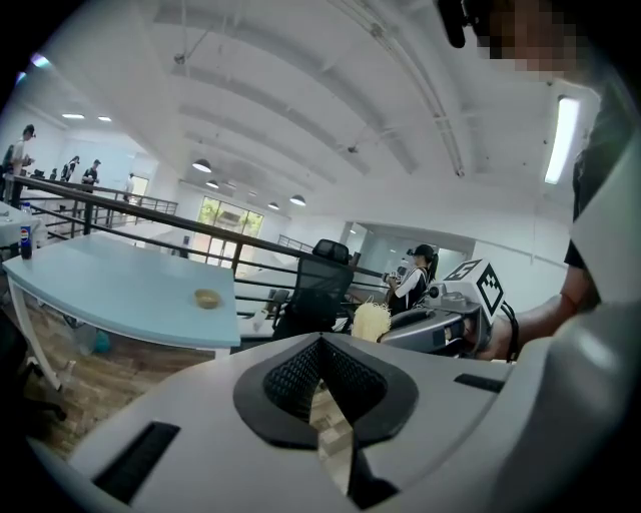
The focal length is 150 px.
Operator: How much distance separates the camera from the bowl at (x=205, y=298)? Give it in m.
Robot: 0.57 metres.
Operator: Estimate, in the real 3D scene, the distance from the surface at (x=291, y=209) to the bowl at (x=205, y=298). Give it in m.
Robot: 7.15 metres.
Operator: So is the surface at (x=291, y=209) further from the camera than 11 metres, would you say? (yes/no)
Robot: No.
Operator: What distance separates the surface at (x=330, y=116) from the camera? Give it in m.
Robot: 2.41 metres.
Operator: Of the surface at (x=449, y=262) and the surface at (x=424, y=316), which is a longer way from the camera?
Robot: The surface at (x=449, y=262).
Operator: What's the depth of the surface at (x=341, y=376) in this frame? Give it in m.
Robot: 0.08 metres.
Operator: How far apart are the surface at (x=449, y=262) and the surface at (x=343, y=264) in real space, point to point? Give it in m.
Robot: 3.87 metres.
